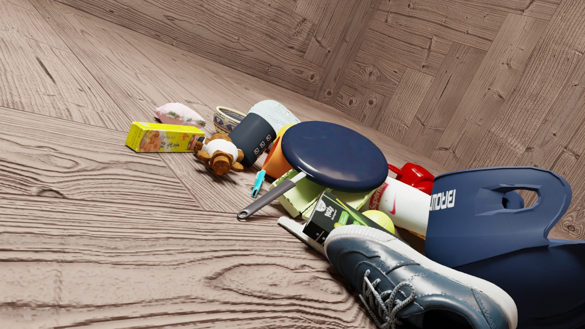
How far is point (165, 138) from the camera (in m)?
0.68
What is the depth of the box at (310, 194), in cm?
71.2
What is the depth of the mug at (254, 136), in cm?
80.9
